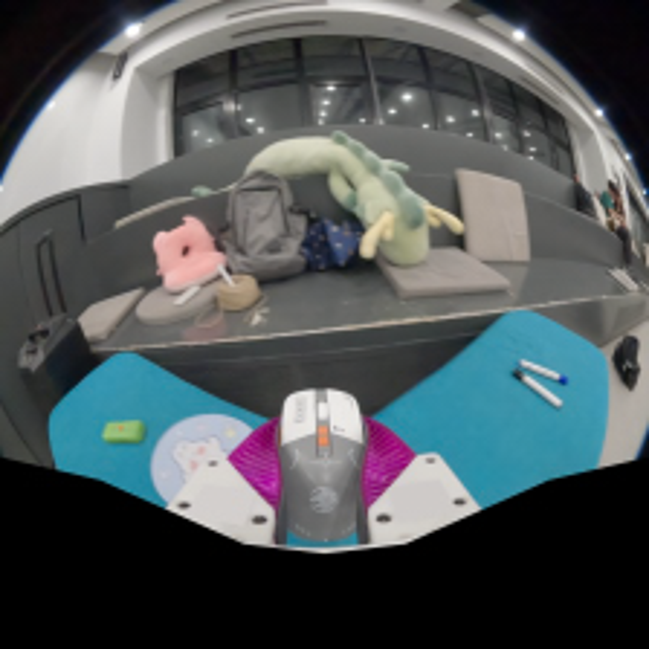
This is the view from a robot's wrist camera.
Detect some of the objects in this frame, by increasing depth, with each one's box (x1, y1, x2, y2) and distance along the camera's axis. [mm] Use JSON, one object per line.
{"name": "green dragon plush toy", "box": [246, 130, 464, 267], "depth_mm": 757}
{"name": "beige round container", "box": [217, 275, 261, 310], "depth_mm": 781}
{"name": "gray seat cushion", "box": [136, 281, 217, 324], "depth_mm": 790}
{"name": "gray seat cushion", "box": [377, 246, 510, 298], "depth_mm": 835}
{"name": "gray backpack", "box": [223, 171, 307, 281], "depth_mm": 897}
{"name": "navy blue patterned bag", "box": [301, 220, 365, 269], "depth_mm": 951}
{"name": "gray seat cushion", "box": [455, 168, 530, 261], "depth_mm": 963}
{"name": "pink plush pillow", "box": [154, 217, 226, 293], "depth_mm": 976}

